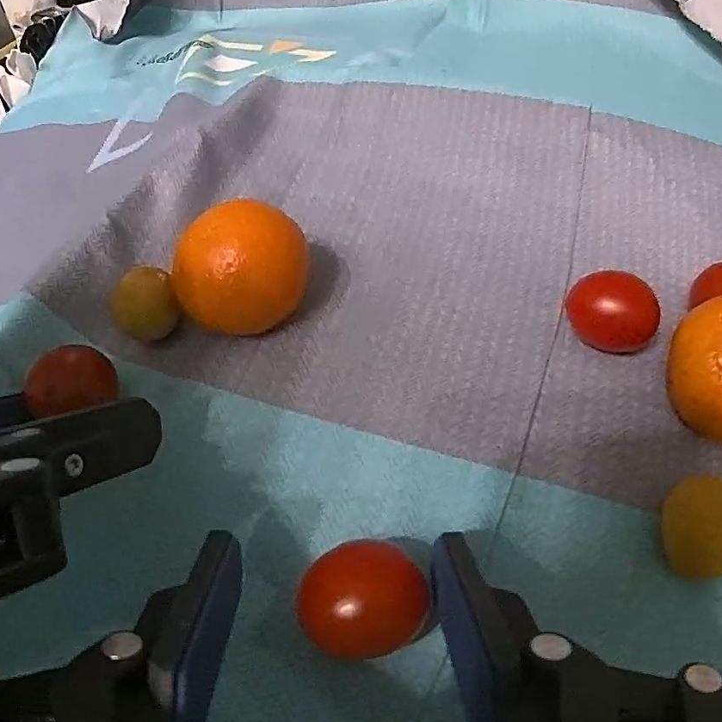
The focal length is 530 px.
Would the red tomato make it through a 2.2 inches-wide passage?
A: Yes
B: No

A: Yes

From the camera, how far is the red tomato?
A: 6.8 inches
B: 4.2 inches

B: 4.2 inches

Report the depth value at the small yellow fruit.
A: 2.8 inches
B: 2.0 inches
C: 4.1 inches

C: 4.1 inches

